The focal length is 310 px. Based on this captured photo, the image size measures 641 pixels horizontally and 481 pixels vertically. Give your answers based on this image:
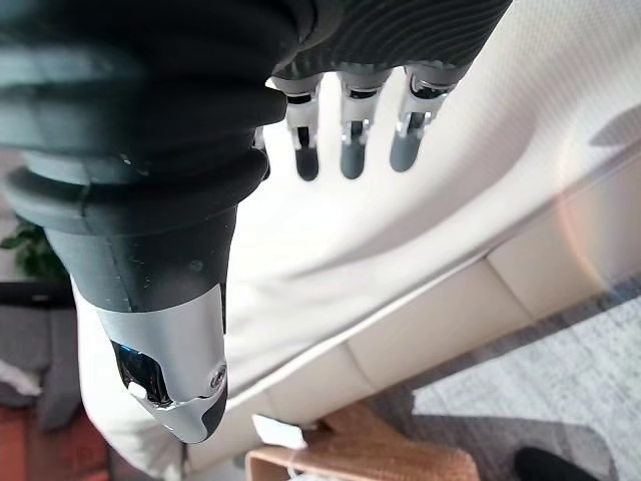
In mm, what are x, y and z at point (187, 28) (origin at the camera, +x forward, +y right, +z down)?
(43, -17, -31)

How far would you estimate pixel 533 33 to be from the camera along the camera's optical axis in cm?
18.9

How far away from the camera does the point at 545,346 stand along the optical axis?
0.481 metres

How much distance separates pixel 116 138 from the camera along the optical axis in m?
0.043

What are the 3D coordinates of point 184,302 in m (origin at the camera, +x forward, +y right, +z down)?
(0.065, -0.026, 0.010)

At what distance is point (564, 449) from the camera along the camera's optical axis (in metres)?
0.463

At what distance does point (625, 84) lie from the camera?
199 millimetres

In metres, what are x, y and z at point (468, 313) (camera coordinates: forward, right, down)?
(0.351, 0.175, 0.065)

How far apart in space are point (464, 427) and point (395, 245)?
1.475ft

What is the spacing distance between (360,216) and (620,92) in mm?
186

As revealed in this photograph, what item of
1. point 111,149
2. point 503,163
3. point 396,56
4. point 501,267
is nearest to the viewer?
point 111,149

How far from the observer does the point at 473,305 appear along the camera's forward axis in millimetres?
347

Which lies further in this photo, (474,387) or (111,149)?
(474,387)

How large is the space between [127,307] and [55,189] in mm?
25

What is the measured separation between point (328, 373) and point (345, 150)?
38.9 centimetres

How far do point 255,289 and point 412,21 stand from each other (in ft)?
0.977

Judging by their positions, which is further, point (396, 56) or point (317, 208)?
point (317, 208)

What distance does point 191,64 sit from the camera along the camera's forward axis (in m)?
0.045

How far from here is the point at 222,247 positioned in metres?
0.067

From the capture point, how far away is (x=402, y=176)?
0.247m

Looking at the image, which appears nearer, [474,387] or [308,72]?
[308,72]

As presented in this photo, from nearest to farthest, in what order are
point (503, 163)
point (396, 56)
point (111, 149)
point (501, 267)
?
point (111, 149)
point (396, 56)
point (503, 163)
point (501, 267)

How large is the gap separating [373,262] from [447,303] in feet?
0.370
